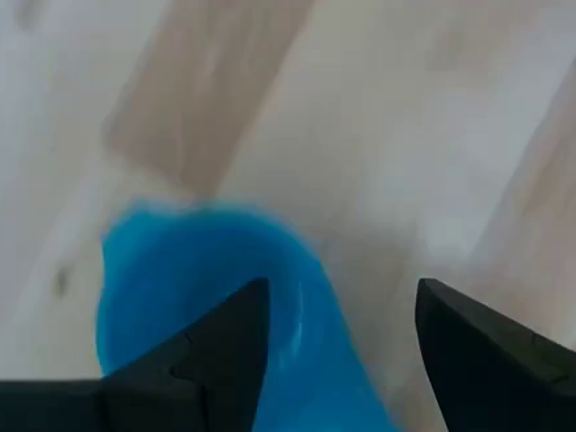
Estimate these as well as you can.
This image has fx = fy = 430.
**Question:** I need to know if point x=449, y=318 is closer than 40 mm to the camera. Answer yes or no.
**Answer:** No

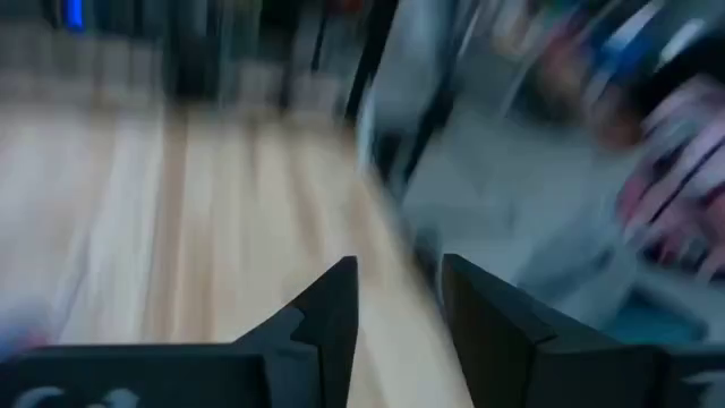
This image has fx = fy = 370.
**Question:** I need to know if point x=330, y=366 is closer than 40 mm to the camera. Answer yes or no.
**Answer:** No

